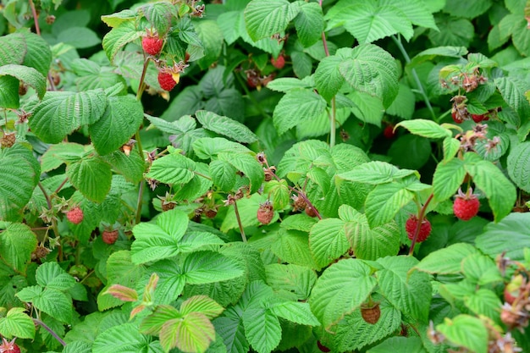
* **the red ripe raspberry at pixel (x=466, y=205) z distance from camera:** 657mm
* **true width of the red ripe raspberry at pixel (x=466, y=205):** 18mm
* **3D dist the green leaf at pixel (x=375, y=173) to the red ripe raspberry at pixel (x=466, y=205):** 70mm
